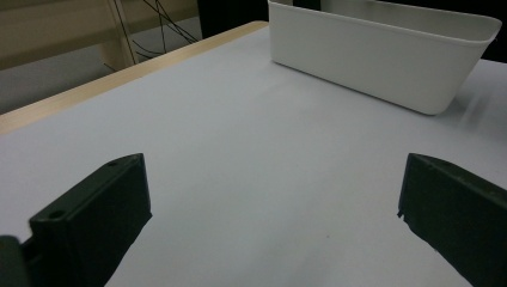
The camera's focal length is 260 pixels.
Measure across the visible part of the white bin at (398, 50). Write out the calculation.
Real size: about 26.1 cm
Opposite edges: (270, 39), (472, 67)
Size in pixels = sqrt((472 - 270)^2 + (67 - 39)^2) = 204 px
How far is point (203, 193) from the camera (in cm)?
23.7
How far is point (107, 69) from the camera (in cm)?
192.7
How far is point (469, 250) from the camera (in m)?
0.068
